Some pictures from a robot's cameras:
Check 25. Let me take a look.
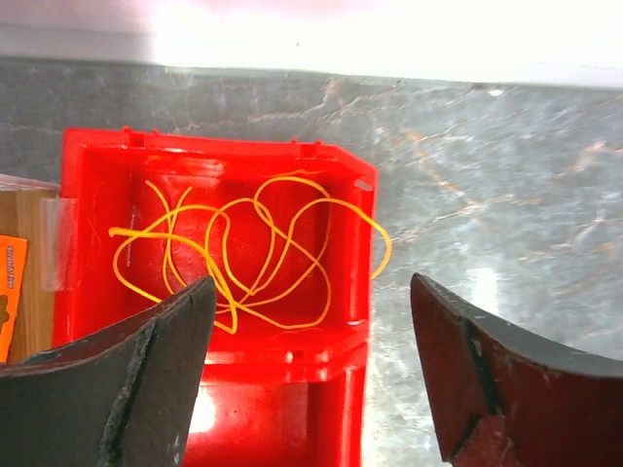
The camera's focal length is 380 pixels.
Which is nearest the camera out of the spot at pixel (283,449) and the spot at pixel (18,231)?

spot at pixel (18,231)

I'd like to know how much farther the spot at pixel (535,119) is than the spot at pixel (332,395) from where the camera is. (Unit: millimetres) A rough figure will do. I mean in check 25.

56

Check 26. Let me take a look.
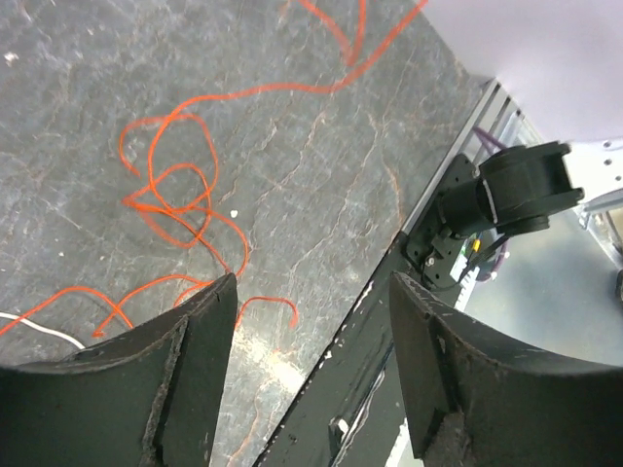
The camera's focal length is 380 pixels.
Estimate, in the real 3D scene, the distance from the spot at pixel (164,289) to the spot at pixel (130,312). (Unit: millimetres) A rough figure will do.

29

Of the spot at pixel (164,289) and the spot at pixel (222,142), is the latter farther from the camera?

Yes

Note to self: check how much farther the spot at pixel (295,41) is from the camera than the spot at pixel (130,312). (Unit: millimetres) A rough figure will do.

148

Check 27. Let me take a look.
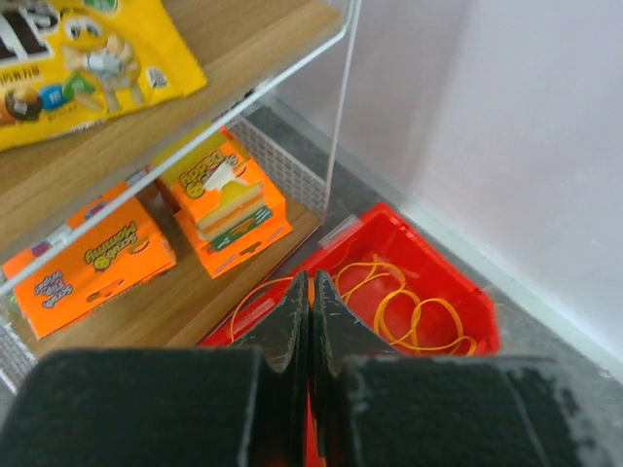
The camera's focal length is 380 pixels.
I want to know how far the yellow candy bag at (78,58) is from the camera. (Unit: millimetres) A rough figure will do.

159

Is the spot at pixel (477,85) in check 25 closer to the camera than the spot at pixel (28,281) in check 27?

No

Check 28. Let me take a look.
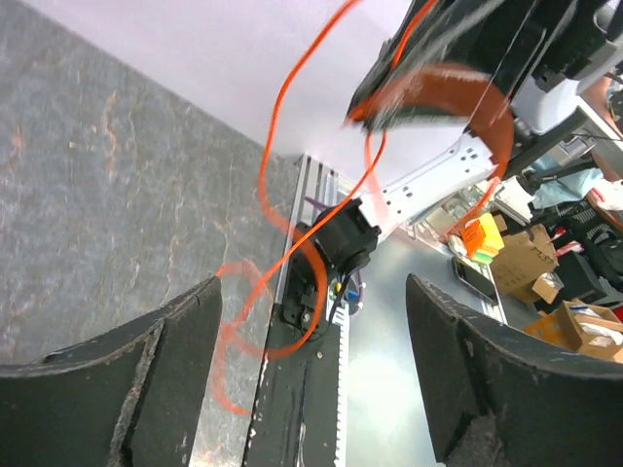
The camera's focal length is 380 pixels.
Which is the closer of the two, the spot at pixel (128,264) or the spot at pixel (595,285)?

spot at pixel (128,264)

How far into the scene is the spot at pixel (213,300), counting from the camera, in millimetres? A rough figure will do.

137

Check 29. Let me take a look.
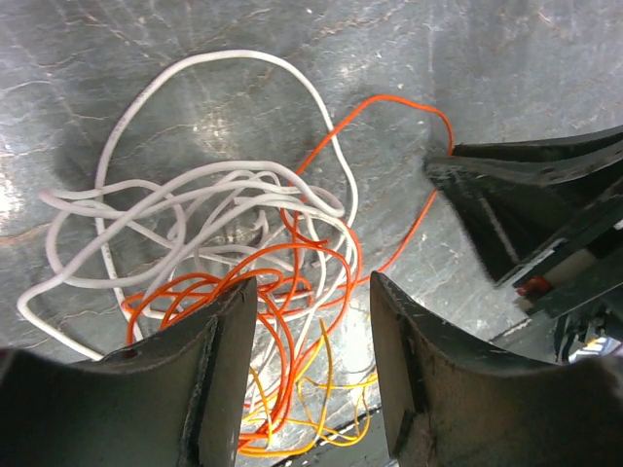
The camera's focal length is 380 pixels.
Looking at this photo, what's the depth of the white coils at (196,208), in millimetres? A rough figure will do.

162

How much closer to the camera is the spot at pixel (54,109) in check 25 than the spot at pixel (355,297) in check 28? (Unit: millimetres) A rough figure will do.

375

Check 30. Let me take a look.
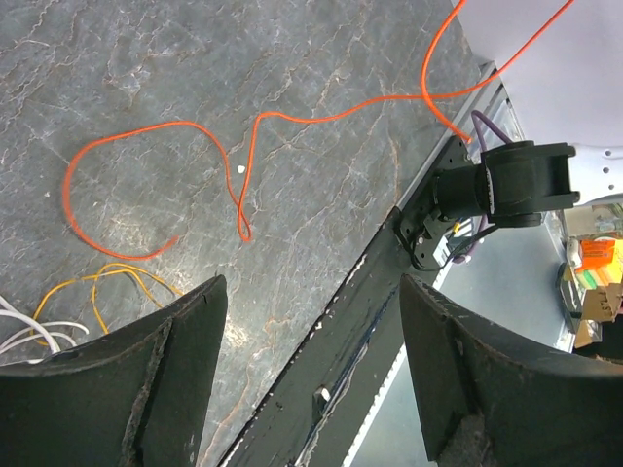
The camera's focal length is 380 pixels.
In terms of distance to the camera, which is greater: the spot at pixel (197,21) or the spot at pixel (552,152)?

spot at pixel (552,152)

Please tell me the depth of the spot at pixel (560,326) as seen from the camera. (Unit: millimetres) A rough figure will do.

754

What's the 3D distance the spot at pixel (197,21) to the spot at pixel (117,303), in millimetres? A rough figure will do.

221

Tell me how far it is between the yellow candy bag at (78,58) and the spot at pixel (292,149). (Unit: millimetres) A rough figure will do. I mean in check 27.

350

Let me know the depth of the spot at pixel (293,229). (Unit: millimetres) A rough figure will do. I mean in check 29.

183

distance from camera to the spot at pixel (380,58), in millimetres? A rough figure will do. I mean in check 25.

306

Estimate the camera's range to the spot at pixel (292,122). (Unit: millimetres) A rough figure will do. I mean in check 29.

175

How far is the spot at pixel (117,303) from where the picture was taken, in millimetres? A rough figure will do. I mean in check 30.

249

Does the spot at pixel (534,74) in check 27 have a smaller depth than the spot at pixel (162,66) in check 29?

No

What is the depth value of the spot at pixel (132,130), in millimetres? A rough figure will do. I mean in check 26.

319

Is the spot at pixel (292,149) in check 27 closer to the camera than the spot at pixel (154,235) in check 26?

No

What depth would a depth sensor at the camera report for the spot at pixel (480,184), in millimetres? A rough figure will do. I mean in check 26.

425

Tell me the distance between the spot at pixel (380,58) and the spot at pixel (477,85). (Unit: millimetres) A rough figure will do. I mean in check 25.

84

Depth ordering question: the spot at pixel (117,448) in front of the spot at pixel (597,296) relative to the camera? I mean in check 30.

Yes

